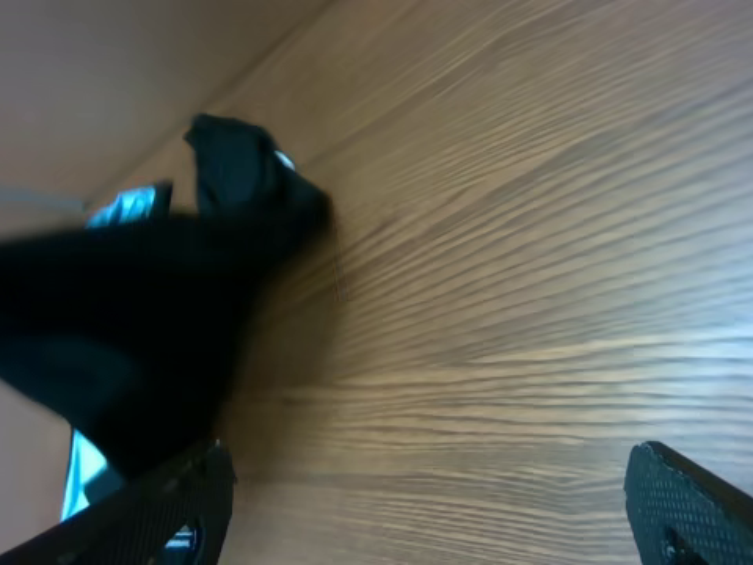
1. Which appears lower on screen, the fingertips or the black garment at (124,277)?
The fingertips
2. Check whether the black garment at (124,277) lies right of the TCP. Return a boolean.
False
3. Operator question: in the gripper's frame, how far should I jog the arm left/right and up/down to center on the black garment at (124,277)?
21.9 cm left, 7.6 cm down
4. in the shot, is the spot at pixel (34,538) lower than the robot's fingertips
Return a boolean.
True
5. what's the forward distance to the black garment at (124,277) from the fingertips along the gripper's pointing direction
25.6 cm
